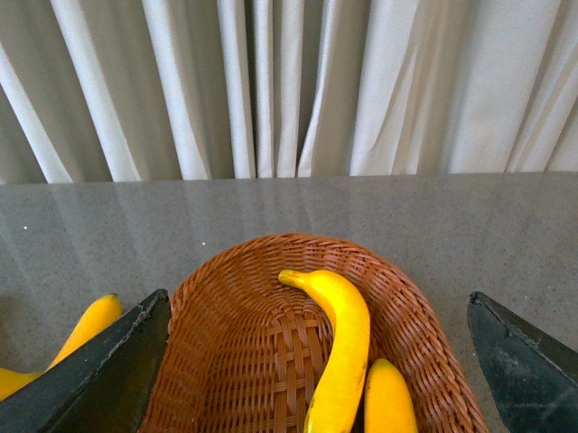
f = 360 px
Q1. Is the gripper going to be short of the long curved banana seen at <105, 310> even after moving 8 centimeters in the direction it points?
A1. Yes.

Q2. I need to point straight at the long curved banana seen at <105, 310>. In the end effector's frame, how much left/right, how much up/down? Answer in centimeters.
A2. It's 19.3 centimeters left and 18.8 centimeters down in the gripper's frame.

